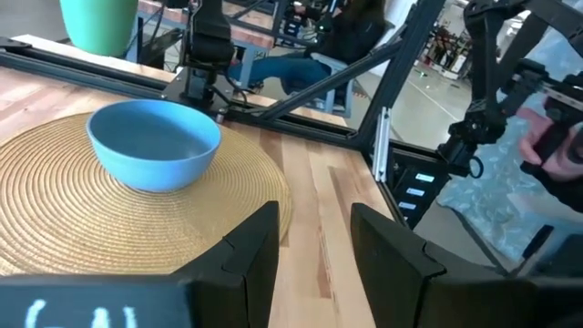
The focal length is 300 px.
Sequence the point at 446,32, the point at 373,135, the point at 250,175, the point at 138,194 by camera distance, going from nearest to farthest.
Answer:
the point at 138,194 → the point at 250,175 → the point at 373,135 → the point at 446,32

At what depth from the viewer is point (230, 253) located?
0.217 feet

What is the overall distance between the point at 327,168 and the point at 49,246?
0.415 metres

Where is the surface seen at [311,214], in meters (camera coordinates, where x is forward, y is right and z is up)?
(0.431, 0.027, -0.070)

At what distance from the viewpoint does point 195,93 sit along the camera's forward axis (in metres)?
0.555

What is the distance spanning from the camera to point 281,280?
1.057ft

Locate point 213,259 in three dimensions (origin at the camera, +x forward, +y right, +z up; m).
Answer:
(0.063, -0.017, -0.020)

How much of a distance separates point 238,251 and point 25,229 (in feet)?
1.070

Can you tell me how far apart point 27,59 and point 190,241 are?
51.0 cm

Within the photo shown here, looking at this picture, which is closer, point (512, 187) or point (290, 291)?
point (290, 291)

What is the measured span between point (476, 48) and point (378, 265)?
66.1cm

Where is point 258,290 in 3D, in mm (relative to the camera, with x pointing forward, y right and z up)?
(67, -8, -28)

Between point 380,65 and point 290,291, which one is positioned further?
point 380,65

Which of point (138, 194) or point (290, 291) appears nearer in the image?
point (290, 291)

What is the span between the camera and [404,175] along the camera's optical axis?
0.658m

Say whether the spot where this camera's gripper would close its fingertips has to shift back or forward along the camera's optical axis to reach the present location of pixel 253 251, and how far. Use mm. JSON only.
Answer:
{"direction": "back", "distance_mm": 43}

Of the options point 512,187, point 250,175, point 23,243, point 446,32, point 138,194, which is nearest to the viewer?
point 23,243

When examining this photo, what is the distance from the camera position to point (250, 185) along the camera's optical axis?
1.450ft

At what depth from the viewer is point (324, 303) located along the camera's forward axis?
0.313 metres

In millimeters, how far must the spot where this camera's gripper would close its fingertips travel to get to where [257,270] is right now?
49

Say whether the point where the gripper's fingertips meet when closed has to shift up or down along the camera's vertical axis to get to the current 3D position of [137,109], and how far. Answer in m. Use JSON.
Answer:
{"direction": "up", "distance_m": 0.094}

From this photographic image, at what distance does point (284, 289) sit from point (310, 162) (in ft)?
0.923

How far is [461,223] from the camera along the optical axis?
2051 mm

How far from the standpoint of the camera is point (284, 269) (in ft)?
1.103

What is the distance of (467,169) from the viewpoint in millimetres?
667

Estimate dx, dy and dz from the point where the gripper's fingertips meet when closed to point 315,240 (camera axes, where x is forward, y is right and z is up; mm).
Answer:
(278, 19, -79)

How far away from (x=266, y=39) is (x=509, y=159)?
161.5 cm
